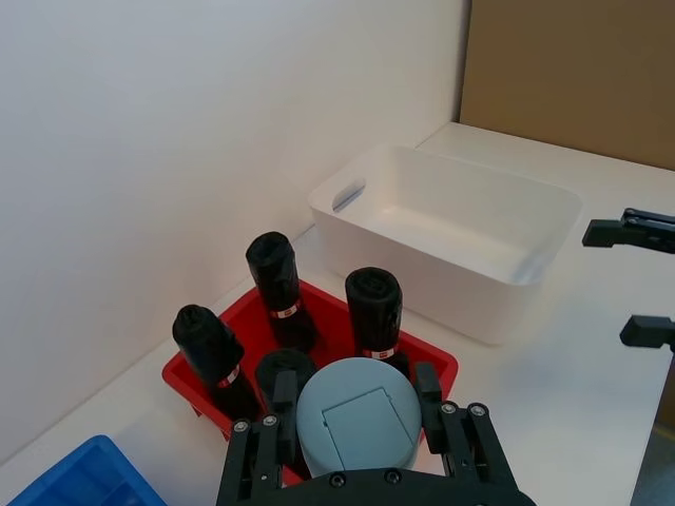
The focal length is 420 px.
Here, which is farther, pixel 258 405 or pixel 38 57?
pixel 258 405

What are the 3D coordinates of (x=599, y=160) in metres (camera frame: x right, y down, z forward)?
(0.490, -0.162, 0.776)

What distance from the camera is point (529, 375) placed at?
45.1 centimetres

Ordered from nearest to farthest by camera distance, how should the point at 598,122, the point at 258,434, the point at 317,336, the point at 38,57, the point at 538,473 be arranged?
the point at 258,434 < the point at 38,57 < the point at 538,473 < the point at 317,336 < the point at 598,122

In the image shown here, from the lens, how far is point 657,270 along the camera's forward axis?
55.2 centimetres

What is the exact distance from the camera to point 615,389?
1.411 feet

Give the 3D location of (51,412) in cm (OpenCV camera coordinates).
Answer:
(-31.2, 18.0, 44.6)

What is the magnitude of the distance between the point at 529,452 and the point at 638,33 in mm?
670

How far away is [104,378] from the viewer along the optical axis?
48.4 centimetres

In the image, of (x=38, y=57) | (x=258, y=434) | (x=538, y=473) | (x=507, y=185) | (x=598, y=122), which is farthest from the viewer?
(x=598, y=122)

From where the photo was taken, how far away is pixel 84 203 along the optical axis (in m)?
0.39

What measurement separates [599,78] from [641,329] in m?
0.68

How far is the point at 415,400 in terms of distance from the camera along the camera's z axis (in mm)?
168

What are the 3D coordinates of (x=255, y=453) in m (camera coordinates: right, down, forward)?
(-0.031, 0.077, 0.154)

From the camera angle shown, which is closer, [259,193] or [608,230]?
[608,230]

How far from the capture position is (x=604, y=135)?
0.77 meters

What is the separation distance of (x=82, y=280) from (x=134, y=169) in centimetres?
12.5

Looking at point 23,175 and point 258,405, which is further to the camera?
point 258,405

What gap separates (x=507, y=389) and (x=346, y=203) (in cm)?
32.7

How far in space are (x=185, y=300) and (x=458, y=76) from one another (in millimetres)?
732

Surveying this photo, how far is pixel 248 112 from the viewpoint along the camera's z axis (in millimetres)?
501

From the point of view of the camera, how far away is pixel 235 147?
19.96 inches

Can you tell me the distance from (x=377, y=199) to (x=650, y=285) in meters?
0.39
